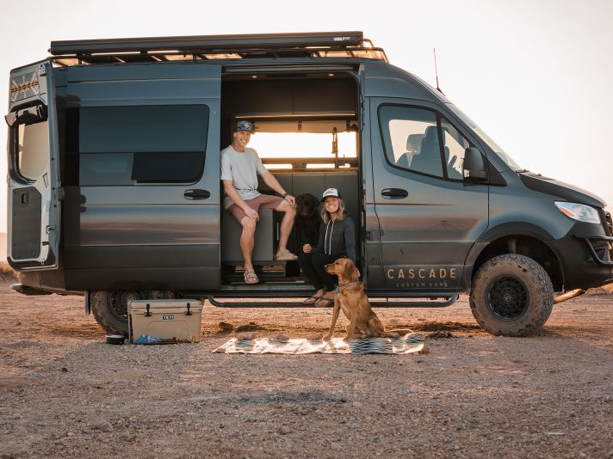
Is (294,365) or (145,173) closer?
(294,365)

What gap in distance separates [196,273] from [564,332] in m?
4.09

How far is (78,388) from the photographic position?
19.3 ft

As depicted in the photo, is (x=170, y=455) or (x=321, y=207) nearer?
(x=170, y=455)

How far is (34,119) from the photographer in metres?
8.84

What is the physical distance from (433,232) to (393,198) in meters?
0.52

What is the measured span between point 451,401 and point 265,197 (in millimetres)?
4598

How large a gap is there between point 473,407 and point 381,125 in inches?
169

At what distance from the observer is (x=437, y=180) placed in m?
8.69

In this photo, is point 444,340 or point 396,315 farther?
point 396,315

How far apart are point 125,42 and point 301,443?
5963 millimetres

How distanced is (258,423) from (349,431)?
20.7 inches

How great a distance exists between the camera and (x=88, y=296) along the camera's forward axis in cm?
924

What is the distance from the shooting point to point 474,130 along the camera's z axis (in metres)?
8.85

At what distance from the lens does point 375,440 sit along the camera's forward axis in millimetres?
4334

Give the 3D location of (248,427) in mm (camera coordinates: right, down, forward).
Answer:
(-313, 1067, 4596)

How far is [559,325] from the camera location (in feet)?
34.2

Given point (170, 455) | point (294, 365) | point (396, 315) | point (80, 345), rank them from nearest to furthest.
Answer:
point (170, 455) < point (294, 365) < point (80, 345) < point (396, 315)

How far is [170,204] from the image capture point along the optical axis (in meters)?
8.79

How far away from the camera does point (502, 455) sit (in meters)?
4.04

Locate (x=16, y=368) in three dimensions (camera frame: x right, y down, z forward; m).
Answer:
(-2.31, 1.11, 6.80)

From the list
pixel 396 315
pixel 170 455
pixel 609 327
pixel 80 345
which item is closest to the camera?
pixel 170 455

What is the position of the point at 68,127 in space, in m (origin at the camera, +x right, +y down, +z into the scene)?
(-2.51, -1.08, 9.01)
